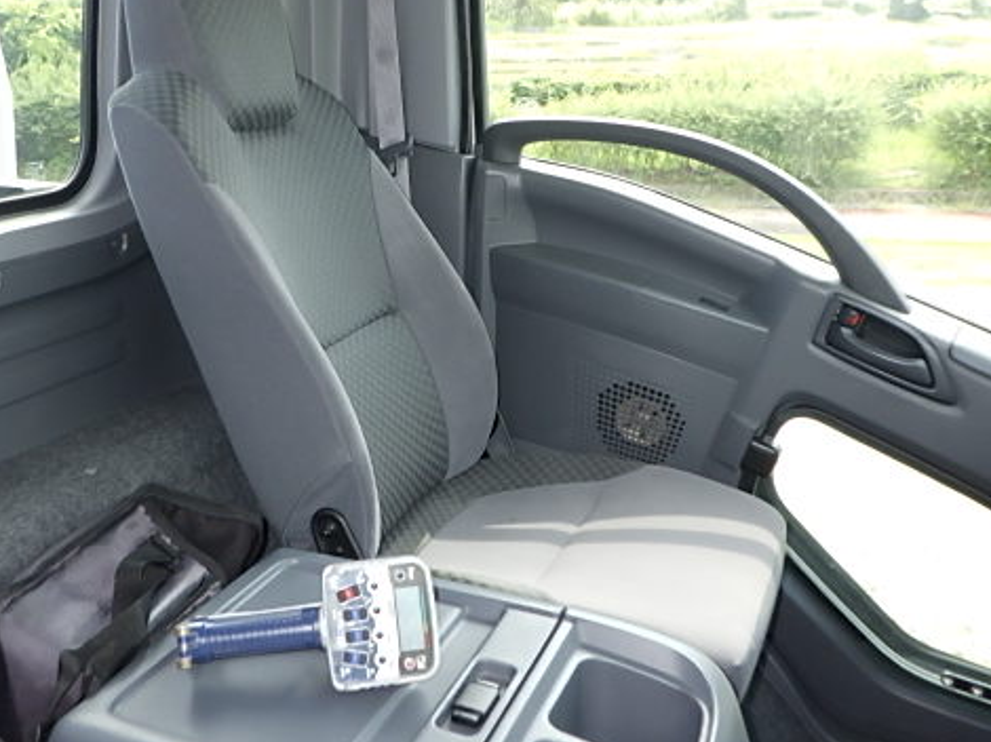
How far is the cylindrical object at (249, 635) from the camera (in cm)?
98.0
